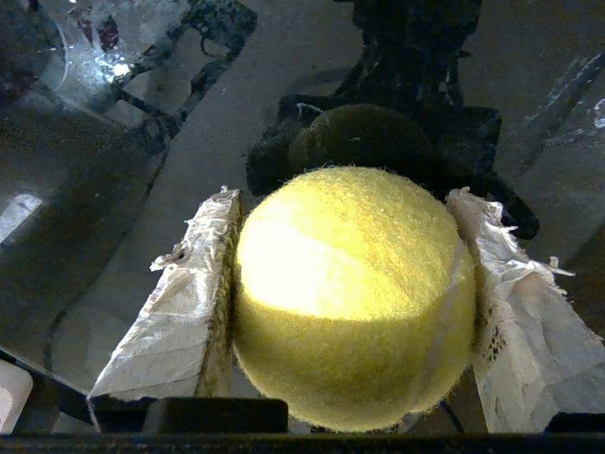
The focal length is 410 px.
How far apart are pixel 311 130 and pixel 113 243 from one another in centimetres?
9.7

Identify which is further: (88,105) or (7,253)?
(7,253)

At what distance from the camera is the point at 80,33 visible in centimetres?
12.2

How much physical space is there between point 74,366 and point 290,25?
0.195 meters

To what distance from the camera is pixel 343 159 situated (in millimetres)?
125

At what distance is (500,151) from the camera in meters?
0.120

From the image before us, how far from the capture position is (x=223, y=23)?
0.115 m

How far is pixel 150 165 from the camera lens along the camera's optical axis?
0.470 ft

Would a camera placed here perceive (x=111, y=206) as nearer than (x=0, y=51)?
No

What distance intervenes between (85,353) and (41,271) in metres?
0.050

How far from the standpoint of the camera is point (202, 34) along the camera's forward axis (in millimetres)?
117

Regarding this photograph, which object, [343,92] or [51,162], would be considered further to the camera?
[51,162]

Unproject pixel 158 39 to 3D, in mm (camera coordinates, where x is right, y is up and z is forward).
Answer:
(-42, 55, 120)

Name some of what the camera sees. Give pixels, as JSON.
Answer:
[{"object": "tennis ball", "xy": [350, 296]}]

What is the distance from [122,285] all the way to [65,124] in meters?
0.071

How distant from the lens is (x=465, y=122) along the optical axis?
117 mm

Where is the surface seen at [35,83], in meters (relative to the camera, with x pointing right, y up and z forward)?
(-0.087, 0.047, 0.133)

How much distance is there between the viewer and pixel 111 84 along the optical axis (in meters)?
0.129
